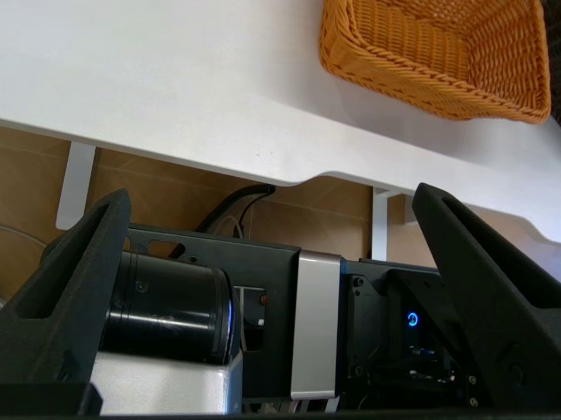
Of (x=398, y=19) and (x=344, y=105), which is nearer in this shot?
(x=344, y=105)

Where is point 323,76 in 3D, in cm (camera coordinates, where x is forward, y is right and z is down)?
(44.4, 4.9, -15.5)

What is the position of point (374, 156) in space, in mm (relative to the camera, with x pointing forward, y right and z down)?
(452, 109, -62)

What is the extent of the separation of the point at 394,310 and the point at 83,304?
420mm

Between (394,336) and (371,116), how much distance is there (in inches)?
10.23

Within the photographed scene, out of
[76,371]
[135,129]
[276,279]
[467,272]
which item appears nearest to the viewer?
[76,371]

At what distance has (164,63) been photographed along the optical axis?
361 mm

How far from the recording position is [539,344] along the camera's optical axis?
75mm

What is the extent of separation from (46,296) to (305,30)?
44.3cm

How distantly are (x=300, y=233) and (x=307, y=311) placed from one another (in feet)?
2.61

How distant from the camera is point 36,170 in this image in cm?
88.5

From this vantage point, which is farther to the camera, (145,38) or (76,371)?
(145,38)

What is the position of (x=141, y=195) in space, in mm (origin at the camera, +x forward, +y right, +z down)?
(990, -375, -40)

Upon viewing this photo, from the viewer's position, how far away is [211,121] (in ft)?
1.22

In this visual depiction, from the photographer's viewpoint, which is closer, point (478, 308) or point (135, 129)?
point (478, 308)

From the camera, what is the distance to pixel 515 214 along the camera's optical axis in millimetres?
545

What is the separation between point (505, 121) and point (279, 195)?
68.1 centimetres

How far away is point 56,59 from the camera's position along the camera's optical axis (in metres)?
0.32

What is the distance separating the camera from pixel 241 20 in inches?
16.13

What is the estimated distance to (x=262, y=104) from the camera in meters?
0.40

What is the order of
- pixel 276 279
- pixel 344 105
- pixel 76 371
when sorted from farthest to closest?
pixel 344 105
pixel 276 279
pixel 76 371

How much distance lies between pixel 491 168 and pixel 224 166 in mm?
385

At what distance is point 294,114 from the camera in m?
0.42
